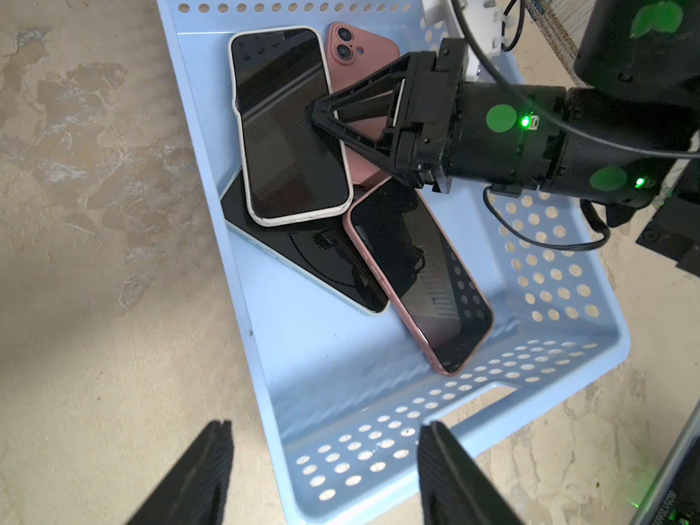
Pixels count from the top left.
(1) Estimate the distance between the fingertips and the pink-cased phone near 369,51. Report lengths in cm. Format: JSON
Solution: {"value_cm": 30.7}
